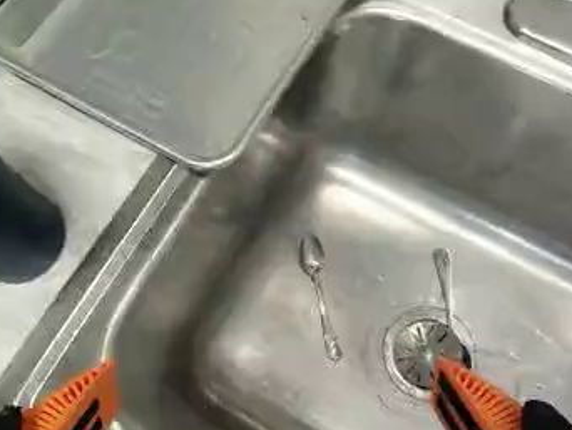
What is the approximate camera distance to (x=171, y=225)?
0.299 meters

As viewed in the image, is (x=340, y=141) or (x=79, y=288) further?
(x=340, y=141)

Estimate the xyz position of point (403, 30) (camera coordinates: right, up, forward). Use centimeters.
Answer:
(10.1, 15.6, 37.7)

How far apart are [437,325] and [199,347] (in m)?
0.290

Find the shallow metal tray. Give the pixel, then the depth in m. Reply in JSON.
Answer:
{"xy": [181, 12], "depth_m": 0.365}

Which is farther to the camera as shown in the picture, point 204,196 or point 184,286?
point 184,286

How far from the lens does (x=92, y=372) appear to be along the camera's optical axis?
150 mm

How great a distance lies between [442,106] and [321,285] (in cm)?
23.3

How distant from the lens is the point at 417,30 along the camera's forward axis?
37.2cm

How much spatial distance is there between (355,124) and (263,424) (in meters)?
0.357

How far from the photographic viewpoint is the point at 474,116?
0.406 metres

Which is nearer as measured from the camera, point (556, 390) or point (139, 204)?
point (139, 204)

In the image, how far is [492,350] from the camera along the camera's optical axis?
1.533 ft

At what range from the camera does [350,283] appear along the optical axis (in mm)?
495

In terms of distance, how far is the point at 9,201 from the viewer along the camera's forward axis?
0.223 meters

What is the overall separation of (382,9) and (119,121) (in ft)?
0.787

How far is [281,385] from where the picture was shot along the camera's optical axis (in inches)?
17.52

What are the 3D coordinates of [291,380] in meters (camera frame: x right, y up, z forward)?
(0.007, -0.198, 0.448)
